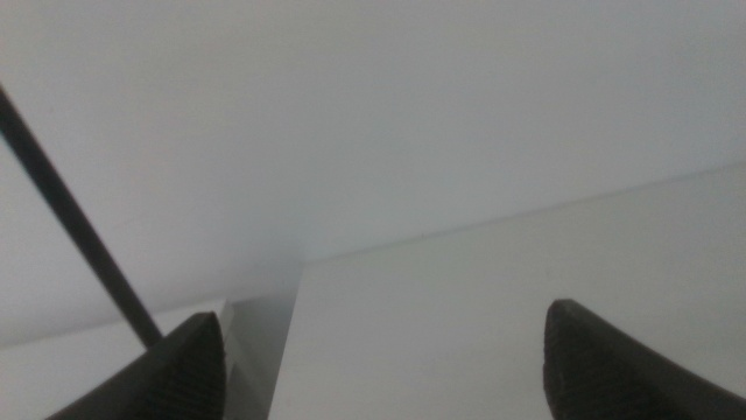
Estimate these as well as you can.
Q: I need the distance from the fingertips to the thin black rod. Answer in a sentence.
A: The separation between the fingertips and the thin black rod measures 38.6 cm.
